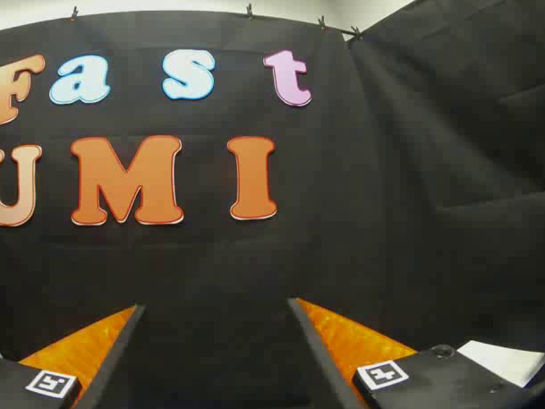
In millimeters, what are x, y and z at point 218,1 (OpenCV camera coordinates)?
(-344, -1951, 1866)

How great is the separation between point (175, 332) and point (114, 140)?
2.608 feet

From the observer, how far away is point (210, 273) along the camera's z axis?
36.92 inches

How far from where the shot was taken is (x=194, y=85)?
0.967m

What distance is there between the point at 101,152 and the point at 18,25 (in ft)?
3.381

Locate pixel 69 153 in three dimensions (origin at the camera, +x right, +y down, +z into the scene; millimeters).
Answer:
(-668, -193, 793)

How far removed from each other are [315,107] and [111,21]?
99.7 cm

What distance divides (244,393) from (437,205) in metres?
1.128

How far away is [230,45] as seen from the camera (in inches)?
41.14

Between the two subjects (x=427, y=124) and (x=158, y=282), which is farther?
(x=427, y=124)

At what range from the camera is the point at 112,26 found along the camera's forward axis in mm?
881

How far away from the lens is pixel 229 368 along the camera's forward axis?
955mm

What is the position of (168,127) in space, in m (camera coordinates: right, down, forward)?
(-0.346, -0.302, 0.919)

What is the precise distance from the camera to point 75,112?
2.649 feet

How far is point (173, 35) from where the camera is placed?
38.03 inches

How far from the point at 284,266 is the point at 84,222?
704 mm

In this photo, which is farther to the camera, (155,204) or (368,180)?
(368,180)

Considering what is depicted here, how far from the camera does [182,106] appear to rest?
943 mm

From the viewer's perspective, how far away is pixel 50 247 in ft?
2.521

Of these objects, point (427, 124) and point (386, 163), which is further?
point (386, 163)

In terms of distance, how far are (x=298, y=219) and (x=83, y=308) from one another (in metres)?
0.853
